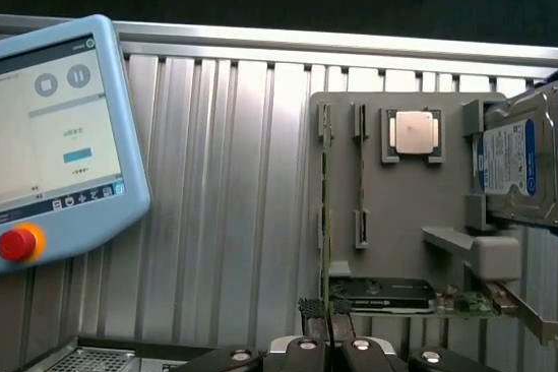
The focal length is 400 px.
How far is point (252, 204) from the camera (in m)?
0.421
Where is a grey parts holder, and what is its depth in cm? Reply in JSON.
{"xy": [389, 215], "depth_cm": 41.2}
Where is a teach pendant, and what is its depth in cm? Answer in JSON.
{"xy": [53, 134], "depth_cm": 39.3}
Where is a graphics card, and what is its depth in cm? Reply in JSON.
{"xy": [389, 295], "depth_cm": 34.2}
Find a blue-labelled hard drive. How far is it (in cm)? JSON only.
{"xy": [520, 166], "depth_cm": 31.8}
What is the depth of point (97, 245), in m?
0.382
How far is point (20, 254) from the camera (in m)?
0.360
